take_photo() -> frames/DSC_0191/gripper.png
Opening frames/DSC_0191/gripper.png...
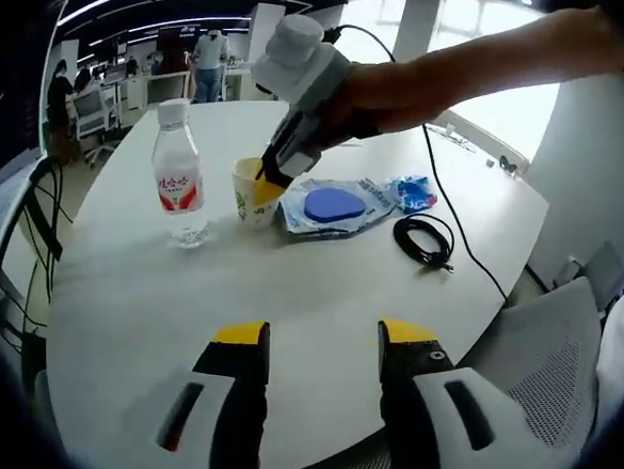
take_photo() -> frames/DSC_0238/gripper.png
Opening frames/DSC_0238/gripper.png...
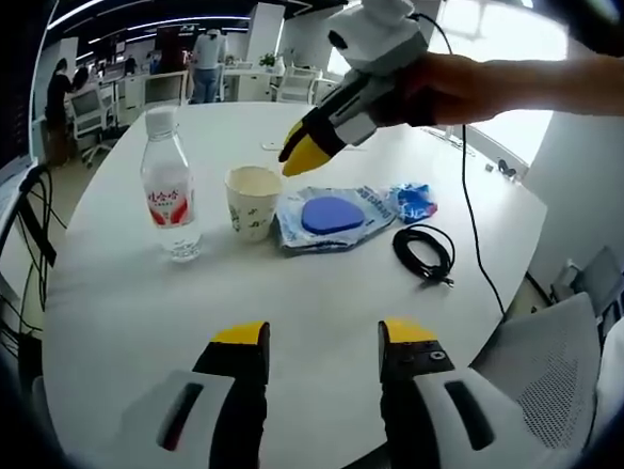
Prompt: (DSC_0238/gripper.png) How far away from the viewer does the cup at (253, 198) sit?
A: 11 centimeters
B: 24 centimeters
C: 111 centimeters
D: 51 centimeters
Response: B

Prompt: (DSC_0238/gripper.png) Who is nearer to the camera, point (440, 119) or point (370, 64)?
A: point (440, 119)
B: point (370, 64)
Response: B

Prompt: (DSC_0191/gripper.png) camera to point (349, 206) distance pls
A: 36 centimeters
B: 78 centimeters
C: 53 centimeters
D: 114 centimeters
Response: A

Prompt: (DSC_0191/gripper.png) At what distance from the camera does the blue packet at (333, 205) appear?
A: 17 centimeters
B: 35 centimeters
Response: B

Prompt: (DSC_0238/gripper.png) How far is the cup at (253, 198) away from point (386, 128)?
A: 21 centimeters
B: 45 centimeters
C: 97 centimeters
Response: C

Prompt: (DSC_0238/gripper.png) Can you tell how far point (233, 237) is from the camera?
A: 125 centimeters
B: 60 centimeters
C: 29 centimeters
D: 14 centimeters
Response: C

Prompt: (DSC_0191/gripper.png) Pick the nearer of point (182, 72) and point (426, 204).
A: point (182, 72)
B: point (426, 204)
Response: B

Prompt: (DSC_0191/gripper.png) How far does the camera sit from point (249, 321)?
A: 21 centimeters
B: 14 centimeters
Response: A

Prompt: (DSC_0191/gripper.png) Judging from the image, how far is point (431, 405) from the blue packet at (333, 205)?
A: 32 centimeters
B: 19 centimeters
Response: A

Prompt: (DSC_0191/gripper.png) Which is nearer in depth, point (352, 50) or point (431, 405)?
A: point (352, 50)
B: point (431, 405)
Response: B

